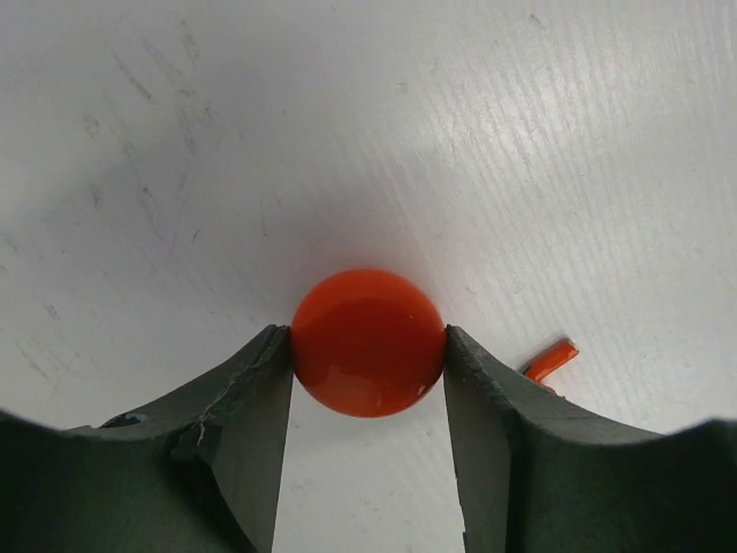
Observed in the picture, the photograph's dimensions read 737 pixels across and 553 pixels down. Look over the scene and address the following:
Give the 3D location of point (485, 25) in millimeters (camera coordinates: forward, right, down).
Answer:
(127, 33, -72)

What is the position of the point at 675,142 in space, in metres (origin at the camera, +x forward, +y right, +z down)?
(0.139, 0.095, -0.043)

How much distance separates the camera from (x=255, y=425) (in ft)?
0.326

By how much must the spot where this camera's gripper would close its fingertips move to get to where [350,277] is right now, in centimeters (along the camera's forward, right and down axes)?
(-1.8, -0.5, -1.9)

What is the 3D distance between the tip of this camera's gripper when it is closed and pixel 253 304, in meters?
0.042

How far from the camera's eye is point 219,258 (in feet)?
0.496

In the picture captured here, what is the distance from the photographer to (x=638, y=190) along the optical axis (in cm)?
14.4

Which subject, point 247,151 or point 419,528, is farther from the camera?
point 419,528

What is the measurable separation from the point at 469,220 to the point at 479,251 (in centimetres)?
1.1

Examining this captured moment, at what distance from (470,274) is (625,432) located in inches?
3.58

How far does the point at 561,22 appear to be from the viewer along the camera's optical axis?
0.416ft

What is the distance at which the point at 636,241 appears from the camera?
0.491 feet

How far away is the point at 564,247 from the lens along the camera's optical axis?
0.493 feet

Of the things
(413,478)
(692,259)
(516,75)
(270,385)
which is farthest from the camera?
(413,478)

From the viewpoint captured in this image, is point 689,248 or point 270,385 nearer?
point 270,385

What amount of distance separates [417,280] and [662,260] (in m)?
0.084

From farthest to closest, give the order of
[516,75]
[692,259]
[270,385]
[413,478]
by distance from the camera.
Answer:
[413,478] > [692,259] > [516,75] > [270,385]

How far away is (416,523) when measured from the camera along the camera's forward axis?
19.4 cm

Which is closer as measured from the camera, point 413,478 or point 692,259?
point 692,259

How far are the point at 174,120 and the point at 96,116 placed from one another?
0.93 inches

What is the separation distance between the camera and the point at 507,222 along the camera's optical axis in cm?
14.7

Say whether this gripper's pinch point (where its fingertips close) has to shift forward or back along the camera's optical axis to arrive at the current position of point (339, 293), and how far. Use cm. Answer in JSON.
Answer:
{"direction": "back", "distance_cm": 2.1}

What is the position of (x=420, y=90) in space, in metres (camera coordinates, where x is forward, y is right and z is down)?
(0.133, 0.015, -0.056)

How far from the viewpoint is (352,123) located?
0.136 metres

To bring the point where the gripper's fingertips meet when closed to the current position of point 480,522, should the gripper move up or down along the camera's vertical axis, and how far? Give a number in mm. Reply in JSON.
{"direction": "down", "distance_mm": 34}

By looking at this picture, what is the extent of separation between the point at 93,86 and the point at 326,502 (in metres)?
0.174

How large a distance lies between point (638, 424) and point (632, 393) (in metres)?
0.015
